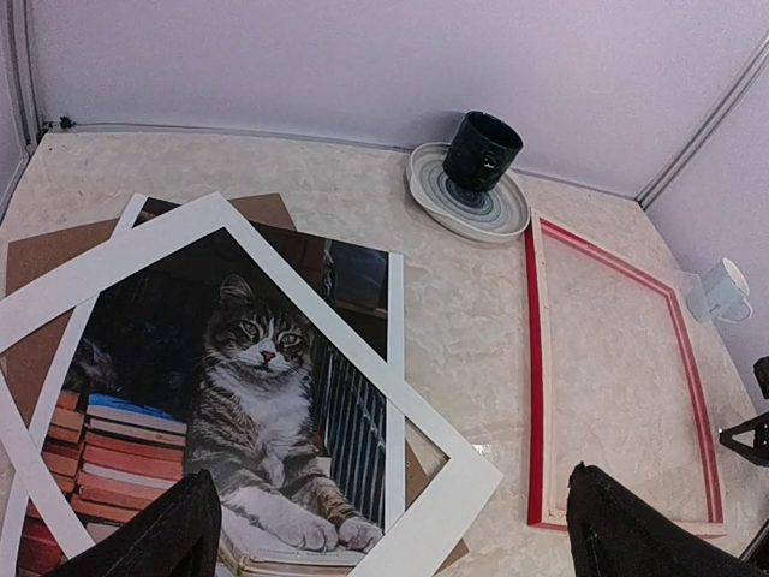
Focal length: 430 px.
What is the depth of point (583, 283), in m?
0.56
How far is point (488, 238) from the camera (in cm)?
51.5
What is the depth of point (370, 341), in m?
0.38
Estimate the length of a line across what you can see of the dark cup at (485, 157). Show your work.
True size: about 8.2 cm
Edges: (454, 136), (505, 170)
Size in the image = sqrt((505 - 454)^2 + (170 - 136)^2) = 61 px
